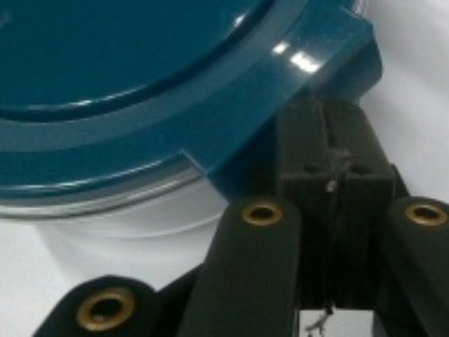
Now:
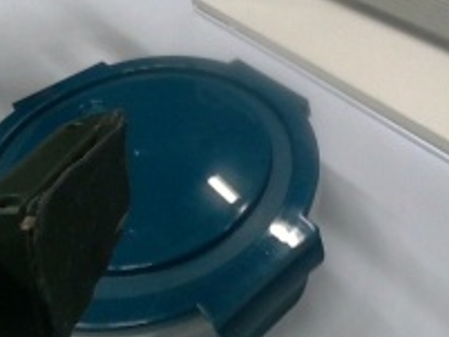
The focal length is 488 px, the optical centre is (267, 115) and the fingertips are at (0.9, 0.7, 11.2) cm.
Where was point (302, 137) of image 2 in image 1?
out of view
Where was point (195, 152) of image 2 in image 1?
out of view
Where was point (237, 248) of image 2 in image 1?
[244, 64]
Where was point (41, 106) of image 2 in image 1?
out of view
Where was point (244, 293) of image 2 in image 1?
[251, 125]
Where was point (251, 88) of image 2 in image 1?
out of view
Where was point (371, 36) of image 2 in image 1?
out of view
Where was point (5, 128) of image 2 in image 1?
out of view
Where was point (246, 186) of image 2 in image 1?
out of view
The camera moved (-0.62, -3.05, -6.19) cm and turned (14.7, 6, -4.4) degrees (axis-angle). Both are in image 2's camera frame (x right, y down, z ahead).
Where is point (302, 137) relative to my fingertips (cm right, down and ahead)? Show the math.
Same point in image 1: out of view, so can't triangulate
Estimated depth: about 20.4 cm
Right of the camera = (x - centre x) * depth / focal length = (302 - 267) * 20.4 / 488 = 1.5 cm
Down from the camera = (y - centre y) * depth / focal length = (137 - 115) * 20.4 / 488 = 0.9 cm
From the fingertips = (right, down, depth) - fingertips = (1.5, 0.9, 20.4) - (0.9, 0.7, 11.2) = (0.6, 0.2, 9.2) cm
If I closed now, would that point be between the fingertips? no
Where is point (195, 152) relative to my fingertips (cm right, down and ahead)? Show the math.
Same point in image 1: out of view, so can't triangulate
Estimated depth: about 20.0 cm
Right of the camera = (x - centre x) * depth / focal length = (195 - 267) * 20.0 / 488 = -3.0 cm
Down from the camera = (y - centre y) * depth / focal length = (152 - 115) * 20.0 / 488 = 1.5 cm
From the fingertips = (right, down, depth) - fingertips = (-3.0, 1.5, 20.0) - (0.9, 0.7, 11.2) = (-3.9, 0.8, 8.8) cm
If I closed now, would that point be between the fingertips? no
